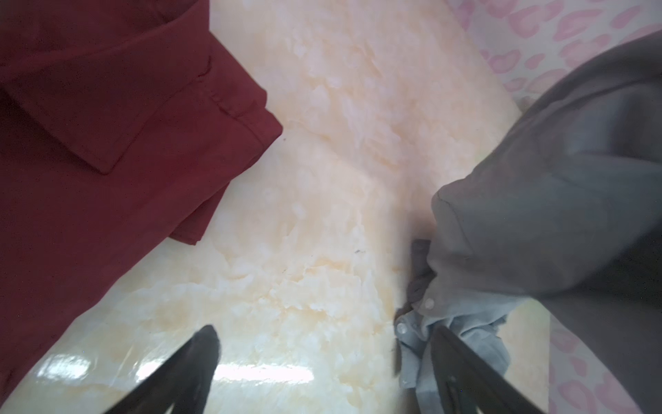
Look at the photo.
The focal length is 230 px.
How far forward along the tool axis does the grey cloth seen at [573, 184] sit relative to the gripper's fingertips? Roughly is fine. Tell me briefly. Something like 7 cm.
how far is the maroon shirt seen at [136, 119] off the gripper centerline, left or right? Roughly is fine. Tell me briefly. Should be 12 cm to the left.
how do i move the hand so it points straight at the grey cloth seen at [573, 184], left/right and up/down
Roughly is fine. Use a full sentence. Move 16 cm to the right and 3 cm up to align with the grey cloth seen at [573, 184].
how far do I still have to push forward to be even with the maroon shirt seen at [136, 119]
Roughly is fine. Tell me briefly. Something like 10 cm.
Going by the picture from the wrist, should the gripper shift up or shift down to point at the maroon shirt seen at [136, 119]? Tell me briefly. Up, in the camera frame.
